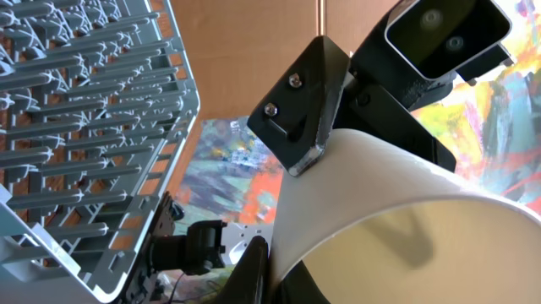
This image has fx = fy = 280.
1. closest to cam between the surface at <265, 286> and the surface at <391, 79>?
a. the surface at <391, 79> b. the surface at <265, 286>
b
2. What's the camera's distance to the surface at <146, 283>?
a. 91.3cm b. 24.3cm c. 176.8cm d. 47.1cm
d
3. What's the depth to the surface at <243, 19>?
a. 79.6cm b. 51.5cm c. 33.3cm
a
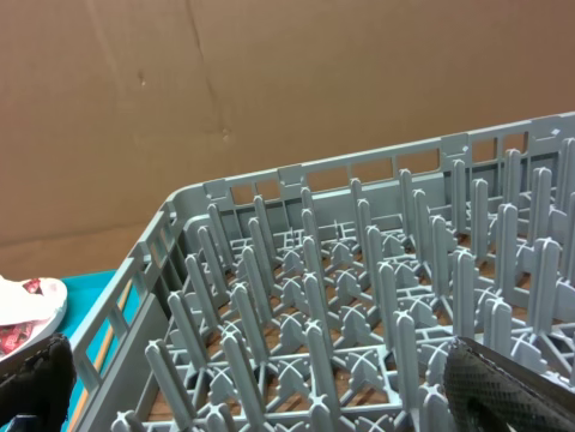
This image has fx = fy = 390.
4. closest to cam between the surface at <165, 136> and the surface at <425, 252>?
a. the surface at <165, 136> b. the surface at <425, 252>
b
5. What's the camera's distance to the surface at <331, 336>?
a. 68.4cm b. 32.5cm c. 144.1cm
b
6. What's the depth to the surface at <506, 55>?
a. 54.7cm b. 25.0cm
a
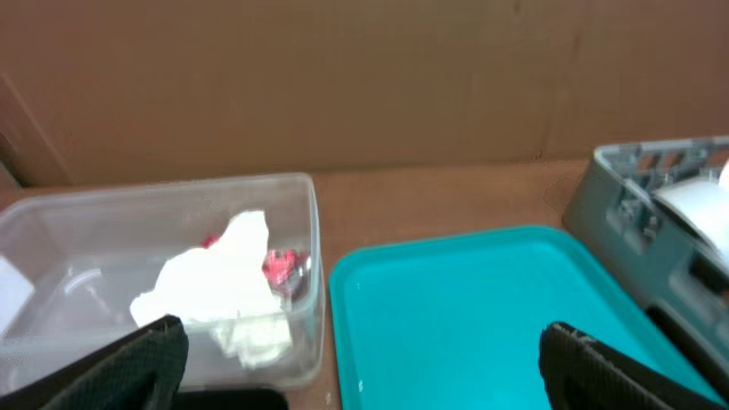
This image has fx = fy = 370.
7. closest to cam between the surface at <198, 98> and the surface at <291, 319>?
a. the surface at <198, 98> b. the surface at <291, 319>
b
8. What's the camera's distance to the surface at <484, 374>?
a. 33.4cm b. 60.1cm
a
9. What's the depth to the surface at <296, 40>?
a. 497.7cm b. 48.0cm c. 104.7cm d. 228.3cm
b
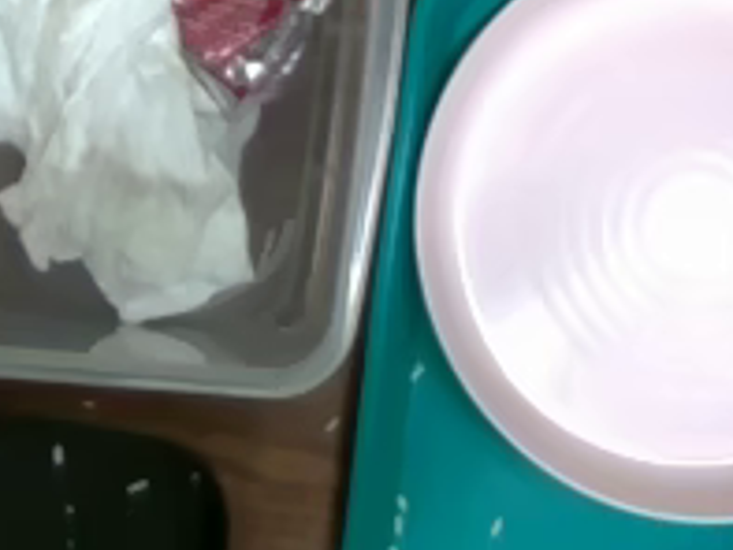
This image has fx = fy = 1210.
10. What's the camera's distance to the surface at <236, 369>?
a. 38.0cm b. 19.7cm
a
11. What's the depth to the surface at <210, 42>?
a. 35.5cm b. 13.0cm c. 7.9cm d. 21.5cm
a
